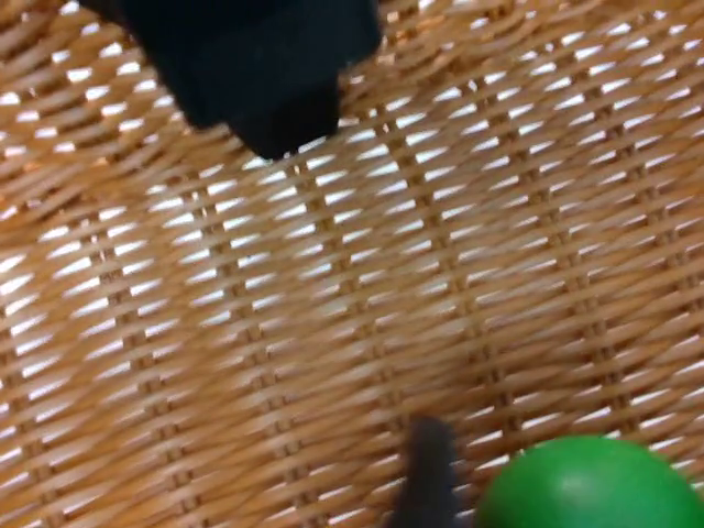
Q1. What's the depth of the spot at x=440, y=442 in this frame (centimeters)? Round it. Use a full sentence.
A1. From the lens, the spot at x=440, y=442 is about 11 centimeters away.

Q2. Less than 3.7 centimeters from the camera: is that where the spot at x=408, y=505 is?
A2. no

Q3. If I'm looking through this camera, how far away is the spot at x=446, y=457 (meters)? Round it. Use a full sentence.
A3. The z-distance from the camera to the spot at x=446, y=457 is 0.10 meters.

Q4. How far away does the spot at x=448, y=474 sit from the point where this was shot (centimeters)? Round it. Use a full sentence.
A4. The distance between the lens and the spot at x=448, y=474 is 10 centimeters.

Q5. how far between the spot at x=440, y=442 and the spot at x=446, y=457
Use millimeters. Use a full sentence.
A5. The segment joining the spot at x=440, y=442 and the spot at x=446, y=457 has a length of 5 millimeters.

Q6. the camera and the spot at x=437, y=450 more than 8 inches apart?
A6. no

